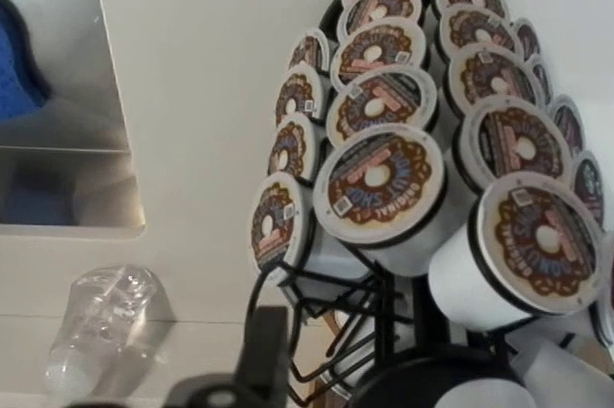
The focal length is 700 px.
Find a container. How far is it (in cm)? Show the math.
Location: (386, 205)
Opposite edges: (357, 248), (429, 135)
Apparent size = sqrt((429 - 357)^2 + (248 - 135)^2) = 134 px
Actual size ≈ 4.9 cm
Depth = focal length * actual size / apparent size = 700 * 4.9 / 134 = 25.6 cm
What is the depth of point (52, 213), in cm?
76.3
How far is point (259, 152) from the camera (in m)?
0.577
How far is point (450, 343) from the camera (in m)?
0.245
